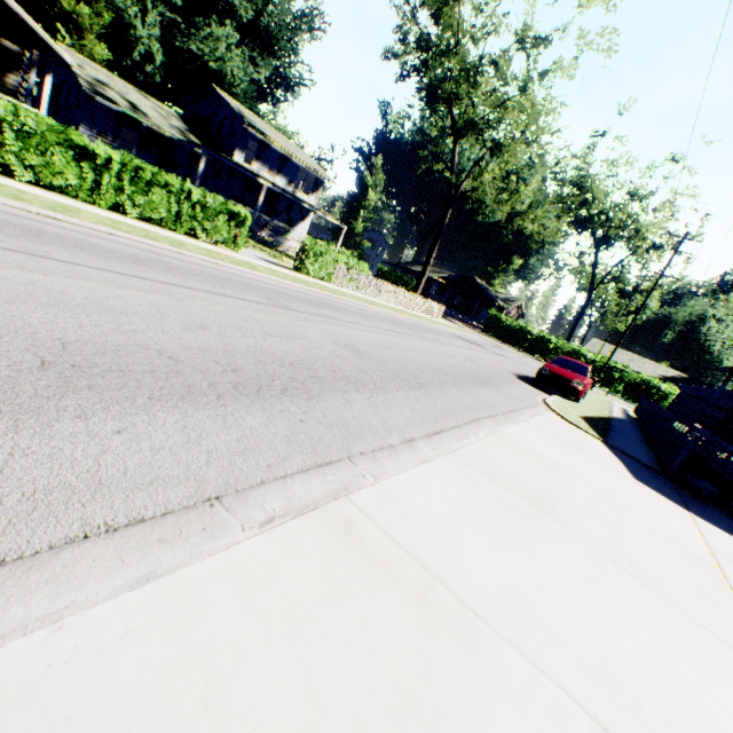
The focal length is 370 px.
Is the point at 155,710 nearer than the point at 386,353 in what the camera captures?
Yes

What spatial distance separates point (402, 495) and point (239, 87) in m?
48.9

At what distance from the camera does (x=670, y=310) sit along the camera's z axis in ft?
236

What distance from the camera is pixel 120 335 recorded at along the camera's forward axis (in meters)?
3.89

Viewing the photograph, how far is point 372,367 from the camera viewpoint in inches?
279

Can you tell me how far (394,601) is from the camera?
209 centimetres

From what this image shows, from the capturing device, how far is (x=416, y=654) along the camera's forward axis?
6.05 feet

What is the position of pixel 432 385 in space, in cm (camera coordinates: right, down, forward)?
(138, 40, 770)

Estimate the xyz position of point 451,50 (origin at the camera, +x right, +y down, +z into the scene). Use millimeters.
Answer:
(5438, -20111, 23359)

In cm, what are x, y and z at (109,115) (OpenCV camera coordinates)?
(-1643, -1607, 2342)

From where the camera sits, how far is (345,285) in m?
20.9

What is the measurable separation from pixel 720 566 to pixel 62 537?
23.3 ft

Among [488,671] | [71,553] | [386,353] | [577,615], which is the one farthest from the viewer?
[386,353]

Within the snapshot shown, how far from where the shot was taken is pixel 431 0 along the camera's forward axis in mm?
22312

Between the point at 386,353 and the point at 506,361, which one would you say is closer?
the point at 386,353

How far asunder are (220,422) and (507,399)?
27.7 feet

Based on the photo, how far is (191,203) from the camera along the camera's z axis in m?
13.1

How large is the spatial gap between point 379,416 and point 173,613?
3.36 metres

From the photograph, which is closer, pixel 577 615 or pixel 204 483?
pixel 204 483

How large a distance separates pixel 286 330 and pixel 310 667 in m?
5.90

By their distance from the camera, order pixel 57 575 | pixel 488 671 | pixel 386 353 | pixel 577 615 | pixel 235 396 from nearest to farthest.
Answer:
pixel 57 575, pixel 488 671, pixel 577 615, pixel 235 396, pixel 386 353

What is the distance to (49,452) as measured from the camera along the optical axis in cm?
211

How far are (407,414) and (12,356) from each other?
421cm
